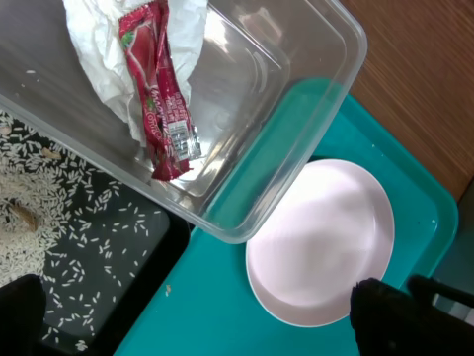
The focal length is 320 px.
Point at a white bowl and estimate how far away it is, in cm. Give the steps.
Position in the image: (320, 246)
Edges: (273, 315), (374, 179)
Size in pixels = √((374 − 273)² + (315 − 179)²) = 169 px
True size ≈ 19.1 cm
Depth = focal length × true size / size in pixels = 320 × 19.1 / 169 = 36.2 cm
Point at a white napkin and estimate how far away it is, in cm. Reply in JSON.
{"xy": [94, 15], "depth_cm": 23.8}
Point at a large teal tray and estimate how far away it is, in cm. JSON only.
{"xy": [208, 320], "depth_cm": 33.9}
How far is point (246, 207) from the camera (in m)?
0.268
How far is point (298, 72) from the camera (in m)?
0.316
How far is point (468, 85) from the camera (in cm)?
40.7
